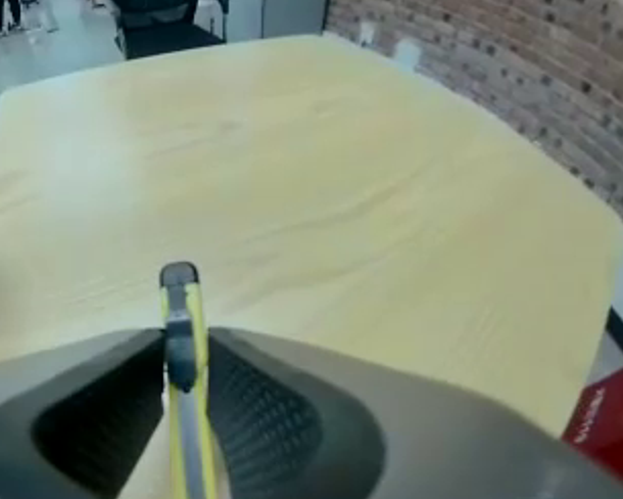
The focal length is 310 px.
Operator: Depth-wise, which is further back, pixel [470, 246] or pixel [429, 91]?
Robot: pixel [429, 91]
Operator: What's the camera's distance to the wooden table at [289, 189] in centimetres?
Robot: around 23.9 cm
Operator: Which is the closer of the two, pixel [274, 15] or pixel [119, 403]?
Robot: pixel [119, 403]
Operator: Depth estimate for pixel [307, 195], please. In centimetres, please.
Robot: around 24.0 cm
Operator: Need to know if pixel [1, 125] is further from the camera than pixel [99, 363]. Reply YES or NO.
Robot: YES
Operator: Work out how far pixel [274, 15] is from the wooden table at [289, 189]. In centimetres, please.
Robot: around 166.3 cm
